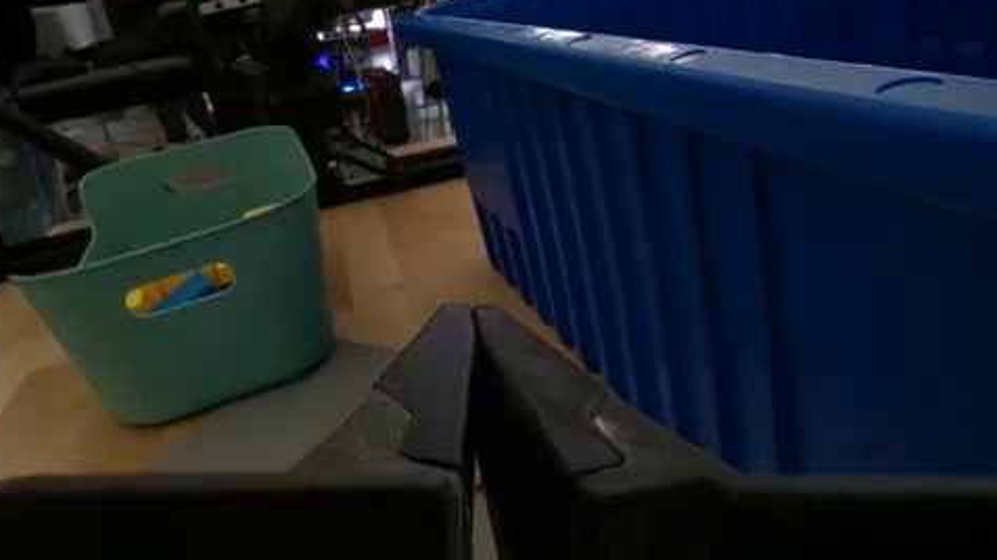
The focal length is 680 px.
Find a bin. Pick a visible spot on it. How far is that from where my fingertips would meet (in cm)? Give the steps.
Where the fingertips would meet: at (474, 335), depth ≈ 10.9 cm
Bin: at (187, 356), depth ≈ 40.1 cm
Forward = object depth − fingertip depth = 40.1 − 10.9 = 29.2 cm
Right of the fingertips ≈ -14.2 cm
Down from the fingertips ≈ 6.3 cm
Straight-line distance = √(forward² + right² + down²) = √(29.2² + (-14.2)² + 6.3²) = 33.1 cm
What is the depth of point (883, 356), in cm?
15.1
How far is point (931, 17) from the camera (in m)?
0.518
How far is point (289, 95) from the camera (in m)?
0.702
